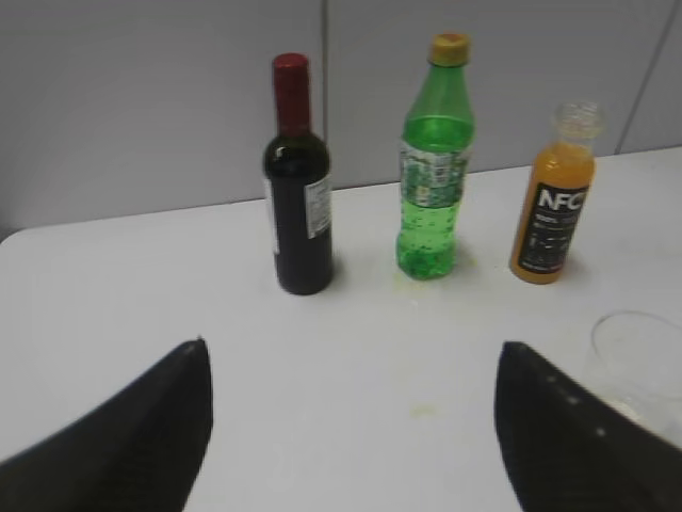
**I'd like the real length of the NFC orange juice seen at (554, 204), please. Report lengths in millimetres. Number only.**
187

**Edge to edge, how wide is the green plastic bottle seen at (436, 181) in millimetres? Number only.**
61

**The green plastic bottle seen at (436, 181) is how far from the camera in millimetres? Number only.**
470

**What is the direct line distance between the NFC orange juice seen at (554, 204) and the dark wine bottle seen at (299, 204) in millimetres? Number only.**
230

